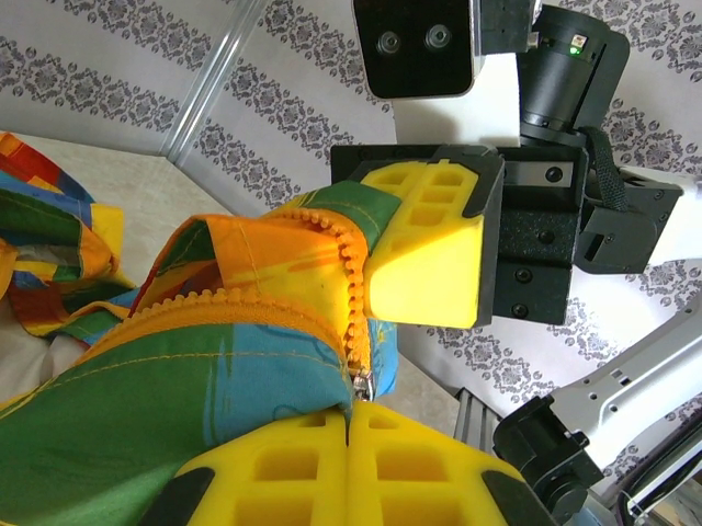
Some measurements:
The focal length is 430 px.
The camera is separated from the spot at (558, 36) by 8.1 in.
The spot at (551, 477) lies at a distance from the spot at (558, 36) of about 13.6 in.
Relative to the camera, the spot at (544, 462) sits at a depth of 14.8 in.
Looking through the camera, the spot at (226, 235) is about 3.8 in away.
